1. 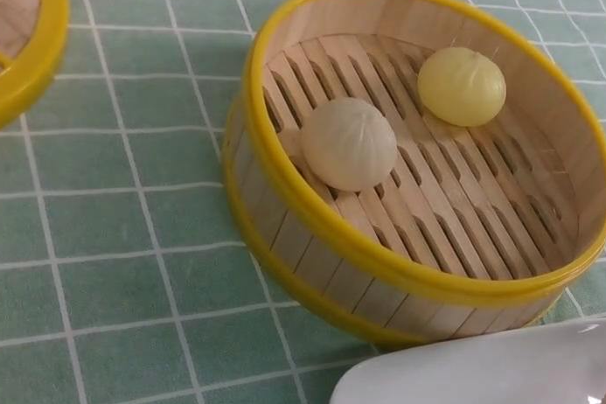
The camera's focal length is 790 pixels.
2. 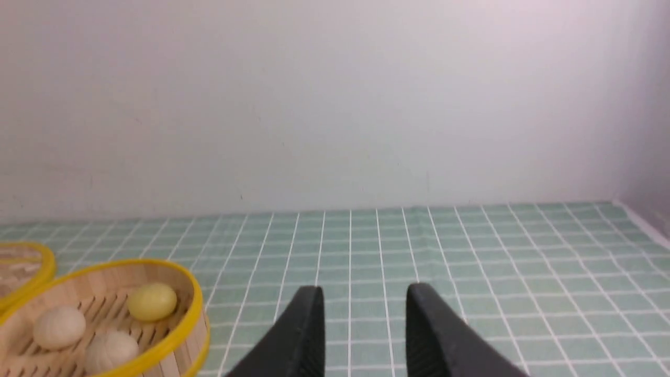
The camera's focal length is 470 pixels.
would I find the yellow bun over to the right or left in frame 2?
left
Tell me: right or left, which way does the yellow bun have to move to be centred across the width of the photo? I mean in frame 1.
left
